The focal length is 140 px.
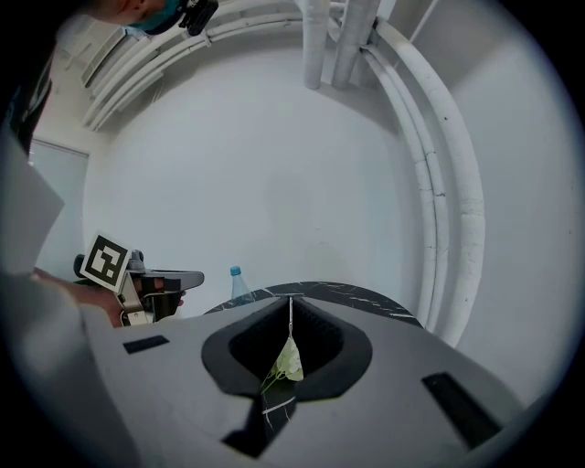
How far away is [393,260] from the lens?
0.695 metres

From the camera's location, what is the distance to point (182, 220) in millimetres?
764

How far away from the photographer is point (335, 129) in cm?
68.8

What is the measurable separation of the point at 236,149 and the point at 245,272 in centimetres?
73.5

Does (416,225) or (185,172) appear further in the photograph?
(185,172)

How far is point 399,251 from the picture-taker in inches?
27.17

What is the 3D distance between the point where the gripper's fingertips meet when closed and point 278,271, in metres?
0.669

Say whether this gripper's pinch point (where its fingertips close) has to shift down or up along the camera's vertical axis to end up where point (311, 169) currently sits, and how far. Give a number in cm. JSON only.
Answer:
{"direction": "up", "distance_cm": 39.1}

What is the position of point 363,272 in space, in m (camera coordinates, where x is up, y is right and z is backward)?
(-0.233, 0.396, -0.712)

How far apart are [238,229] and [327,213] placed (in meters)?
0.503

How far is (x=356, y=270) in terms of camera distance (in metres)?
0.715

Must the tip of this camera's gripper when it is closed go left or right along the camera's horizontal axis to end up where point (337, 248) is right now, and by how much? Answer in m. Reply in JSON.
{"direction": "right", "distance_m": 0.248}

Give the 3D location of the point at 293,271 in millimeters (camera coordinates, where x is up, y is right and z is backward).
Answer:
(-218, 5, -744)

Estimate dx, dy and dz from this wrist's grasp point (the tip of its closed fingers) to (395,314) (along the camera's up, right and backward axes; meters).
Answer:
(-0.215, 0.335, -0.237)

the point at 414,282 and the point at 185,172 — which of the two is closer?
the point at 414,282

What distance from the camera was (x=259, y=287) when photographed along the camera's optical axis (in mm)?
756

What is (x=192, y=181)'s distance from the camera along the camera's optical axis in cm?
74.7

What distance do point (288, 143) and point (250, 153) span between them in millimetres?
223

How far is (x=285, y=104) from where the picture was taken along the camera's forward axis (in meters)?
0.690

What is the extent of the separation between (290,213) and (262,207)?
153mm

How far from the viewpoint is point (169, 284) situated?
0.157m

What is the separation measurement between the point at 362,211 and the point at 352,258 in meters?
0.261

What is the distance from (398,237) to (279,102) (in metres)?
1.108

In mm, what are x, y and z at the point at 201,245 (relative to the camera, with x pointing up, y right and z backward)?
(-86, -567, -765)
